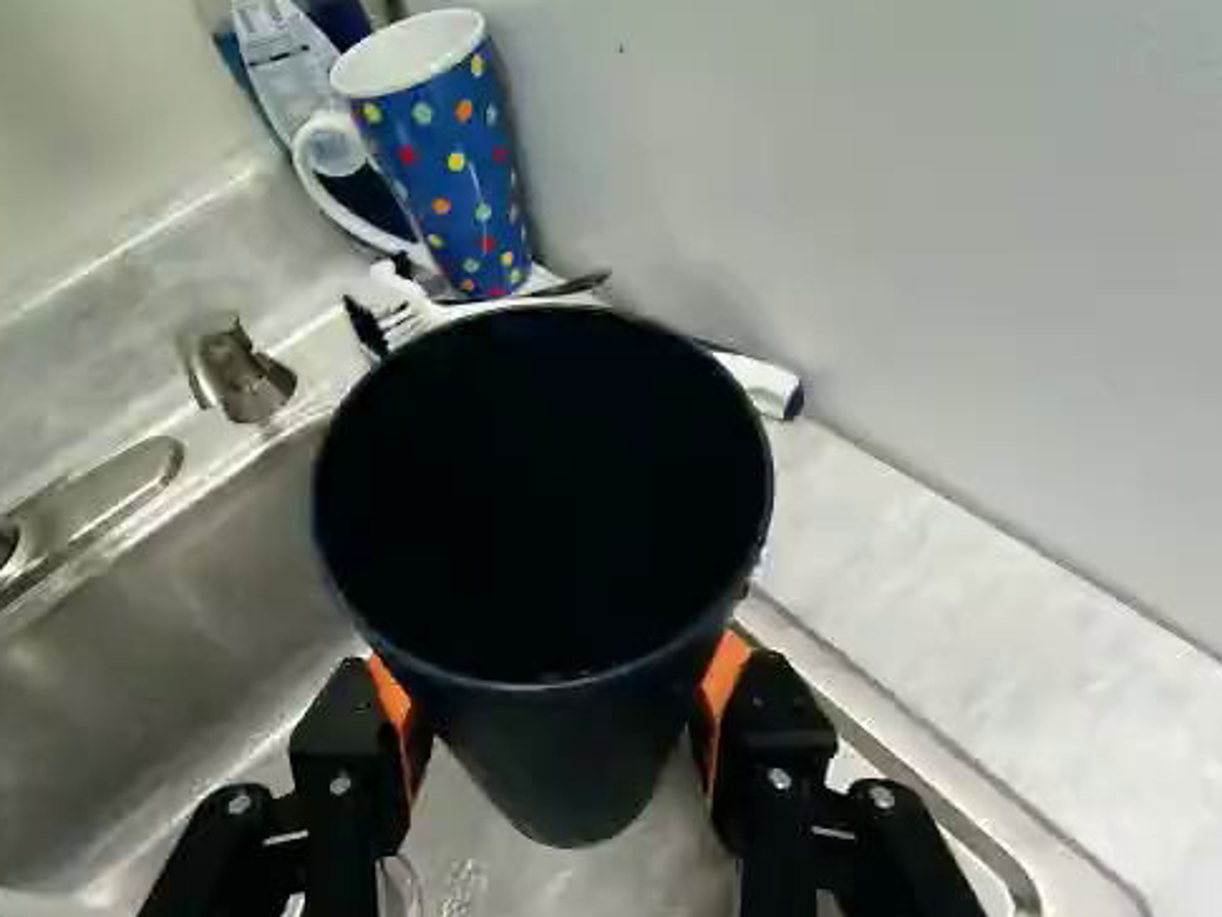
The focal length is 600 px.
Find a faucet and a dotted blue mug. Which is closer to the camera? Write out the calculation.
Faucet: at (238, 381), depth ≈ 39.0 cm
Dotted blue mug: at (422, 86), depth ≈ 29.4 cm
Depths: 29.4 < 39.0
Answer: dotted blue mug
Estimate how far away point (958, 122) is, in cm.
17.6
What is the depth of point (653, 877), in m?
0.386
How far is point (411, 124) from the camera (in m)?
0.307
